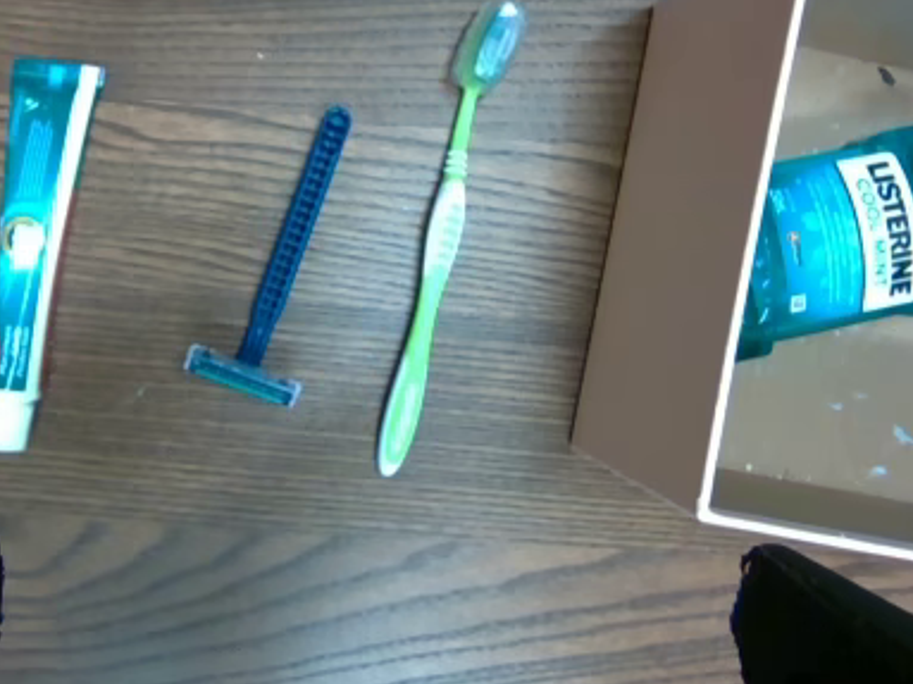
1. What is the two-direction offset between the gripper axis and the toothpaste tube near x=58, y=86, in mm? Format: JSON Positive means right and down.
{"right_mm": -113, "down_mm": -17}
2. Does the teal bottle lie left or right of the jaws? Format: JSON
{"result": "right"}
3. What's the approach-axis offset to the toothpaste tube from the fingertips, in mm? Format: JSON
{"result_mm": 221}
